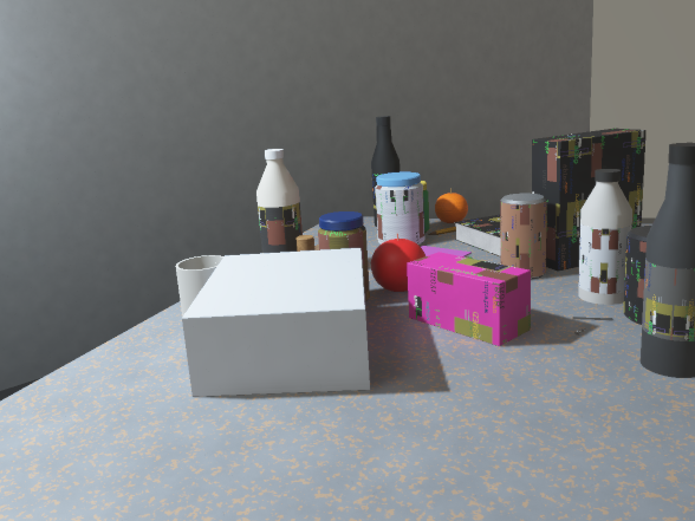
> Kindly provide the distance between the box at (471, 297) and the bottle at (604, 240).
About 0.21 m.
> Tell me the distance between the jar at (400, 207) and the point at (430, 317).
About 0.37 m.
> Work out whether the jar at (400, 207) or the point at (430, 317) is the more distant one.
The jar at (400, 207).
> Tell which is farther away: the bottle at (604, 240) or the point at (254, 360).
The bottle at (604, 240).
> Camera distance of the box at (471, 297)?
About 0.78 m.
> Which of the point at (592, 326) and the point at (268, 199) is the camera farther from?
The point at (268, 199).
